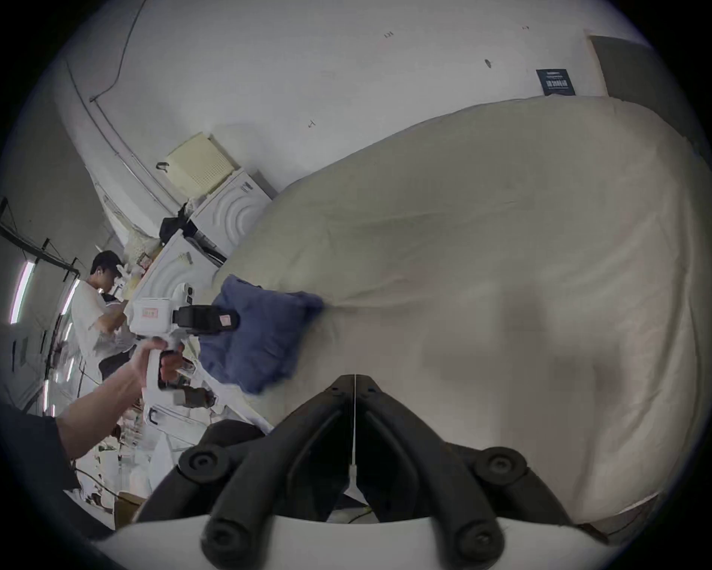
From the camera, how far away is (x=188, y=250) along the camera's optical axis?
3.112ft

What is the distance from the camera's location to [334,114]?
0.90 meters

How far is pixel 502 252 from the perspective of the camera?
20.1 centimetres

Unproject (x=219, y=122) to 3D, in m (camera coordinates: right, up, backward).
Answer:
(-1.005, 1.194, -1.043)

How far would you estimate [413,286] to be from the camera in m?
0.25

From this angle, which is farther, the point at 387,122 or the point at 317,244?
the point at 387,122

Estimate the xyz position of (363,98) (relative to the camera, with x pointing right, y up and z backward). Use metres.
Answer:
(0.037, 0.921, -0.790)

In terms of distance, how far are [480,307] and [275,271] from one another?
44.5cm

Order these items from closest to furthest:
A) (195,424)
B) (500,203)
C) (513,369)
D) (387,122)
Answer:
(513,369)
(500,203)
(387,122)
(195,424)

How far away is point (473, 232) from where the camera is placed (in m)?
0.24

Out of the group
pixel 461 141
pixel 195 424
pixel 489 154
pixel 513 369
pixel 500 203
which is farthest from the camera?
pixel 195 424

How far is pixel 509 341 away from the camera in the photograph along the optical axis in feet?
0.49

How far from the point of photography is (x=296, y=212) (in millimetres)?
710

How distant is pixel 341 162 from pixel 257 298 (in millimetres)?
923

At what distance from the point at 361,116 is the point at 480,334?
3.783ft

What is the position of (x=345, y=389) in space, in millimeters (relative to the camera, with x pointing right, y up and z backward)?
(-5, -47, -88)

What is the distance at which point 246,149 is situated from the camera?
4.017 ft

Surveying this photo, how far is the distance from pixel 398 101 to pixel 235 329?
1.12 m

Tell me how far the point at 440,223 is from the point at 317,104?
1113 mm

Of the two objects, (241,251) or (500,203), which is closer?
(500,203)

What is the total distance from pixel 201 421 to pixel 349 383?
1840 mm

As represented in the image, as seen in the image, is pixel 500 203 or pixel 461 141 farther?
pixel 461 141

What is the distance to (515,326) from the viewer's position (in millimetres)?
155
